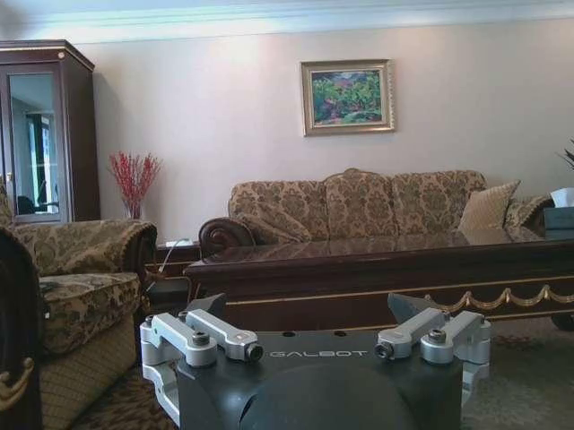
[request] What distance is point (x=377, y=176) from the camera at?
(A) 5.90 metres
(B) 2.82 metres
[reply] (B)
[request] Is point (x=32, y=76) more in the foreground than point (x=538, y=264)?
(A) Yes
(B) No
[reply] (B)
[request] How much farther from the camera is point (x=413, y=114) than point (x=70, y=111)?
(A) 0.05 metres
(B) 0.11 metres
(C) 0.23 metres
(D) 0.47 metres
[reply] (D)
